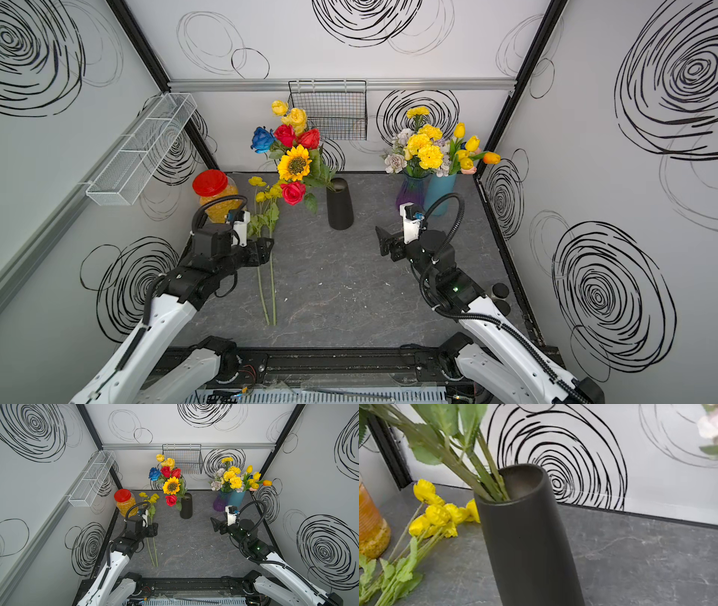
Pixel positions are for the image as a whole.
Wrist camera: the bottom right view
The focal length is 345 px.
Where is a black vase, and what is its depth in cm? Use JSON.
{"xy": [532, 570], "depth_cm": 33.7}
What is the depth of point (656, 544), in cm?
55.4
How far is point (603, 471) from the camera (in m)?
0.645
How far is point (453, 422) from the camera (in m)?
0.276
